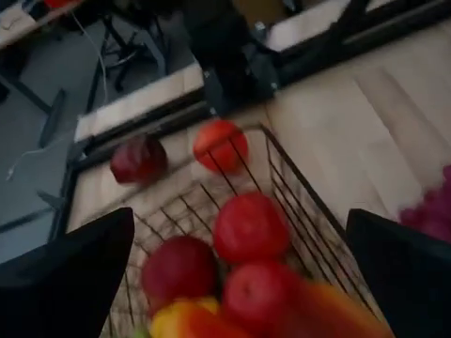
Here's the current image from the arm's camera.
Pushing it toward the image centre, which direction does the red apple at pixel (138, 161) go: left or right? Right.
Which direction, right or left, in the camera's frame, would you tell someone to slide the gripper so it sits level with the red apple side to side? Left.
